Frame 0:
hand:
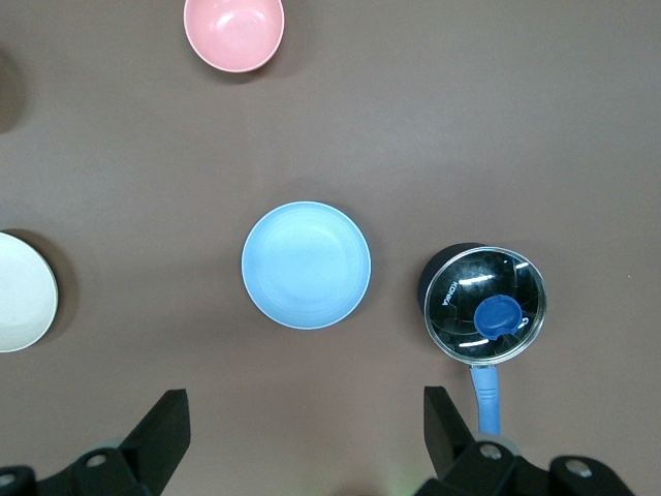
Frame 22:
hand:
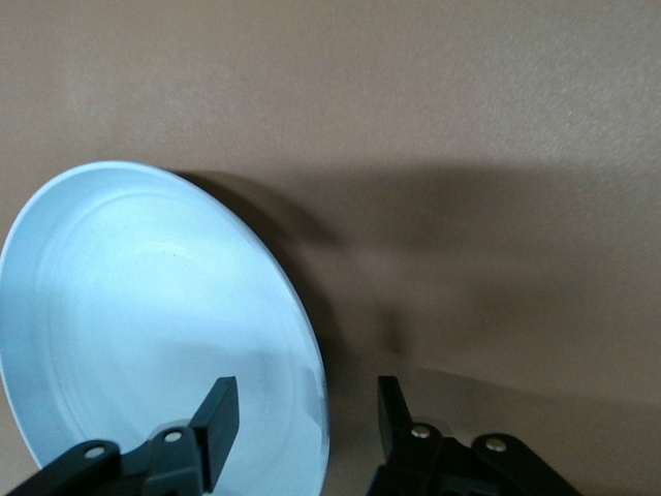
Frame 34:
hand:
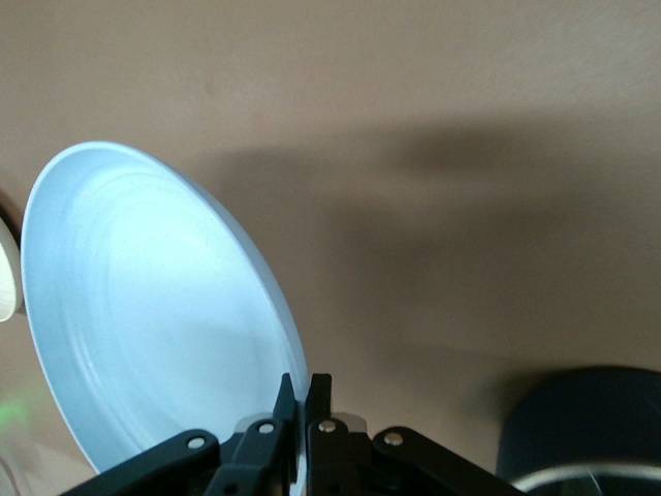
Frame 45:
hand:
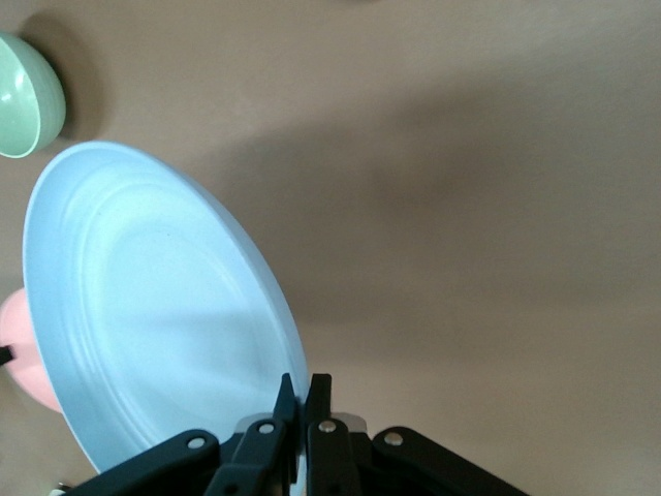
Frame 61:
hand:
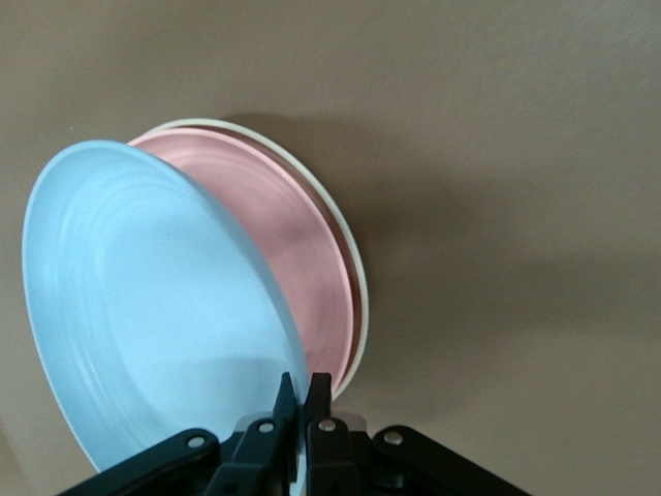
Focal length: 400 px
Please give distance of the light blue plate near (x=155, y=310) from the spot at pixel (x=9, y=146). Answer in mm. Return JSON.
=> {"estimate_mm": 228}
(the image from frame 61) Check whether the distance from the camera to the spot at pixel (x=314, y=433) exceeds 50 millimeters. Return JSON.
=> {"estimate": true}
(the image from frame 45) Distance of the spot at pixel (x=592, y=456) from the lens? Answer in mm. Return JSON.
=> {"estimate_mm": 393}
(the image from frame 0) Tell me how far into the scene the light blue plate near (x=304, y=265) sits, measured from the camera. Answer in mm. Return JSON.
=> {"estimate_mm": 640}
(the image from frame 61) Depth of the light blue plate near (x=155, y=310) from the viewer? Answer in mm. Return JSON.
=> {"estimate_mm": 216}
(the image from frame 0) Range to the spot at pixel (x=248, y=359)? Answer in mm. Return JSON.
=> {"estimate_mm": 663}
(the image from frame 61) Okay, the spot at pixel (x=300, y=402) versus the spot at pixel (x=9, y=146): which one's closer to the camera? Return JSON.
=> {"estimate": "spot at pixel (x=300, y=402)"}
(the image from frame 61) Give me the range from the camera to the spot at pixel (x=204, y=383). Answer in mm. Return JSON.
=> {"estimate_mm": 213}
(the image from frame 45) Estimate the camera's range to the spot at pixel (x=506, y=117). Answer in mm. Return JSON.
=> {"estimate_mm": 310}
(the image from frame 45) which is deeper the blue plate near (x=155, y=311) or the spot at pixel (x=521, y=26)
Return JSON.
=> {"estimate": "spot at pixel (x=521, y=26)"}
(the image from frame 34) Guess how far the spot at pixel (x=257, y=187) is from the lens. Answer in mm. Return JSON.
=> {"estimate_mm": 328}
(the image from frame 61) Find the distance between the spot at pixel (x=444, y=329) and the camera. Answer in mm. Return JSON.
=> {"estimate_mm": 221}
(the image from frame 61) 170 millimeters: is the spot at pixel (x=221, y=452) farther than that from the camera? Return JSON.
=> {"estimate": false}
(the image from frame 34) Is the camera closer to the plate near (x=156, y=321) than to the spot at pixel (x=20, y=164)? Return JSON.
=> {"estimate": true}
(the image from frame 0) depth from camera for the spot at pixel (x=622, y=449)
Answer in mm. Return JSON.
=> {"estimate_mm": 674}
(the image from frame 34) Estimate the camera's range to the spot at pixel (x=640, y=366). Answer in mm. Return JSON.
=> {"estimate_mm": 243}
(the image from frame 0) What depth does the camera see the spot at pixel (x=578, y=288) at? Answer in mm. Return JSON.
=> {"estimate_mm": 634}
